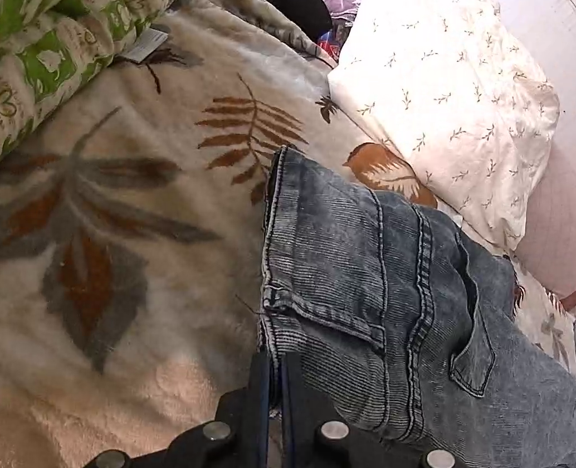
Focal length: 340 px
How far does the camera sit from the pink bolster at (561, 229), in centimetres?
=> 53.2
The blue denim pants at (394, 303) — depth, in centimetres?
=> 17.9
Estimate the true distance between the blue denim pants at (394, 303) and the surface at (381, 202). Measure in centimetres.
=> 7.6
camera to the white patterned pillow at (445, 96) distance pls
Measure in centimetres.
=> 36.7
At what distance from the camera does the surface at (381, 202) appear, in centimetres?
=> 22.7
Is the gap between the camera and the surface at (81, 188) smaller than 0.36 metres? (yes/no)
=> Yes.
